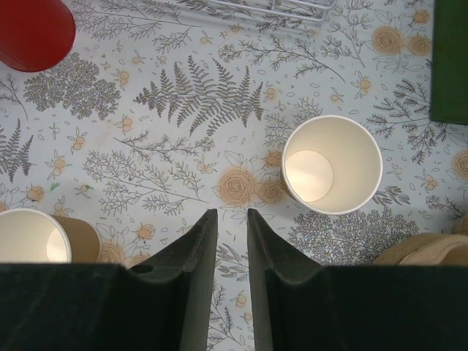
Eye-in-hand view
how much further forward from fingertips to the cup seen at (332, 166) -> 5.7 inches.
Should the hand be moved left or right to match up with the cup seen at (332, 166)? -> It's right for the cup seen at (332, 166).
